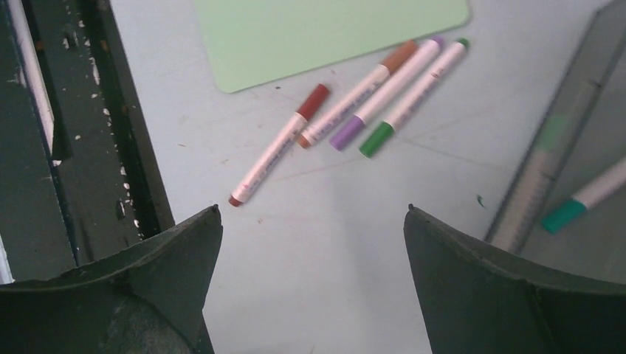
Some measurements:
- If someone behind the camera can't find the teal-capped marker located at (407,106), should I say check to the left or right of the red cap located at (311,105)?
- right
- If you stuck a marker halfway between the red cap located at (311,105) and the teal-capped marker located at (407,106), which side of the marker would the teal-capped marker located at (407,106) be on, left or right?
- right
